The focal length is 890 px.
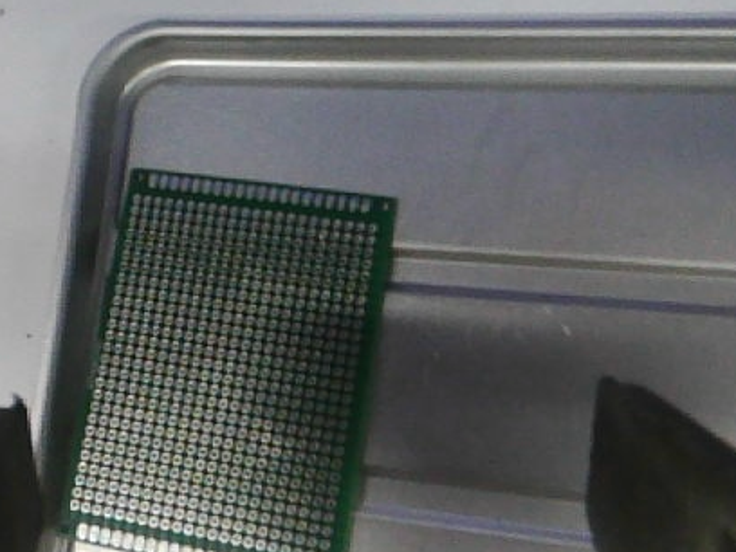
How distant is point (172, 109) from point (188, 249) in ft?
0.109

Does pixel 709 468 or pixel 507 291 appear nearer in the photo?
pixel 709 468

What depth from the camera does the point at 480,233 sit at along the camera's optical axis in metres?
0.186

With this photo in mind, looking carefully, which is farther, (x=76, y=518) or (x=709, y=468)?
(x=76, y=518)

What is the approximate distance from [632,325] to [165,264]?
0.098 m

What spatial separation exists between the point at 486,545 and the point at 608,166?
79mm

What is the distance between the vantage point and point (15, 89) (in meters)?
0.209

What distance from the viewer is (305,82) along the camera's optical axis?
19.6 cm

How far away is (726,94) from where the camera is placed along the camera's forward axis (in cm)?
18.4

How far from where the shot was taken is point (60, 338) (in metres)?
0.189

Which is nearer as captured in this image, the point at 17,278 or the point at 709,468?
the point at 709,468

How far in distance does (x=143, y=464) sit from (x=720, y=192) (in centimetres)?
13.0

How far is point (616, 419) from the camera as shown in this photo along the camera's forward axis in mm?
110

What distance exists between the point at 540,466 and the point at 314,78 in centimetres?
9.4

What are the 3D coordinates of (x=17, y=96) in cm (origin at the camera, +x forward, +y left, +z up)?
(20.8, 8.5, 4.3)

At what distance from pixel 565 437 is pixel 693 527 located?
85 millimetres

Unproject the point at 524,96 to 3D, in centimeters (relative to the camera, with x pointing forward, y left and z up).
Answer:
(18.9, -3.3, 3.8)

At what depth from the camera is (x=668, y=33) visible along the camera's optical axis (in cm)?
18.2

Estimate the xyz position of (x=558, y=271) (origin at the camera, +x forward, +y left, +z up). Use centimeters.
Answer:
(18.3, -3.8, 0.1)

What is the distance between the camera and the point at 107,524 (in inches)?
7.36

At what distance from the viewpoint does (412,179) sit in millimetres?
190
